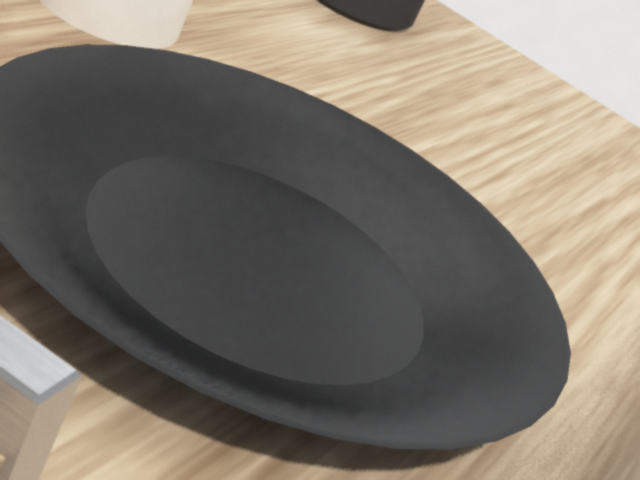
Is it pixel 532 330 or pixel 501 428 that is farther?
pixel 532 330

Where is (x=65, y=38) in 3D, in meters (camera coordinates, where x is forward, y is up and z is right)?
(0.511, 0.088, -0.111)

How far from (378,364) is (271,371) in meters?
0.045

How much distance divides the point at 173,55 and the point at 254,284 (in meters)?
0.126

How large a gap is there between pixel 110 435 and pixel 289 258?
0.417 feet

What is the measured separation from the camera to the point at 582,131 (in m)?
0.703

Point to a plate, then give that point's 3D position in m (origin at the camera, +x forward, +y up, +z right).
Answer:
[272,250], at (0.428, -0.004, -0.017)

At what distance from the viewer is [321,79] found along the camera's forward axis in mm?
596

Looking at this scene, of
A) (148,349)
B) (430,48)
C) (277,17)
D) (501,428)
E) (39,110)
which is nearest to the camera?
(148,349)

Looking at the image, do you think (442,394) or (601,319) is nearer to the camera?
(442,394)

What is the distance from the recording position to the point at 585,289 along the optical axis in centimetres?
52.2

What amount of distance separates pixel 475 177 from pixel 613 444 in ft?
0.610

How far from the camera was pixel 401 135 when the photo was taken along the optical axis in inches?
22.83

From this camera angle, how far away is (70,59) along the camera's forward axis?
44.3 centimetres

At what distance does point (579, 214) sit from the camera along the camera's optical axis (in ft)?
1.943

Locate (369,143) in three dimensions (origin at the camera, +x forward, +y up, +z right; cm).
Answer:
(50.1, 4.1, 2.1)

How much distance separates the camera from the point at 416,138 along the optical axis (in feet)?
1.919

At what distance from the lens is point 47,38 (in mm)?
504
